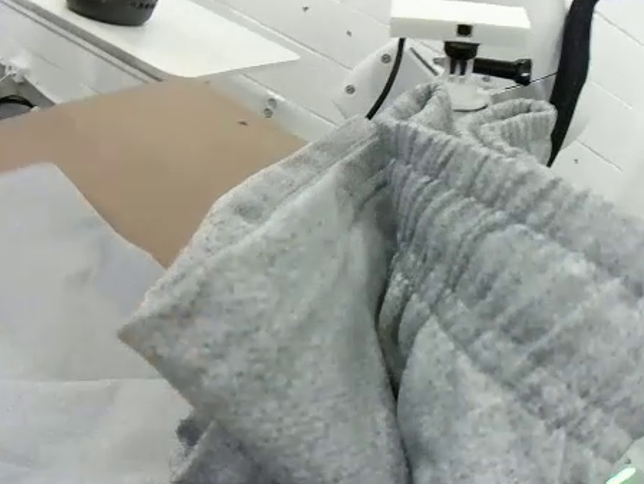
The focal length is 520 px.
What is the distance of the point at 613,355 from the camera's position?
0.07 metres

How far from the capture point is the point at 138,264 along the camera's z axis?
1.272ft

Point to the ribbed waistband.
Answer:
(524, 262)

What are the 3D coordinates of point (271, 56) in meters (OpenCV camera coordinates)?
(-0.115, -0.412, 1.103)

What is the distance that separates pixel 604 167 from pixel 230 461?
179.0cm

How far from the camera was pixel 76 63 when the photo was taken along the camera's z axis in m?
1.92

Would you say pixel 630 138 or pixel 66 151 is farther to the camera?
pixel 630 138

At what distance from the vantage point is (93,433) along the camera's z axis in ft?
0.85

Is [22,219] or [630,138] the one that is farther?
[630,138]

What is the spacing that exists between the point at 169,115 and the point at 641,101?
1.53 m

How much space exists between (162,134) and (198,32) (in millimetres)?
558

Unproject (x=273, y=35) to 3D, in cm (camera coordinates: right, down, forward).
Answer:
(-17.3, -70.7, 167.8)

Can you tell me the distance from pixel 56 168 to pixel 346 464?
0.44 metres

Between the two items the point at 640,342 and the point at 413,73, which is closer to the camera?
the point at 640,342

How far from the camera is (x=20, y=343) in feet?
0.92

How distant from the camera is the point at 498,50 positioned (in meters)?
0.26

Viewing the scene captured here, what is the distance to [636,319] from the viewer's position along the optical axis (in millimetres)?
70

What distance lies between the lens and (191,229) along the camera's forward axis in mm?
456
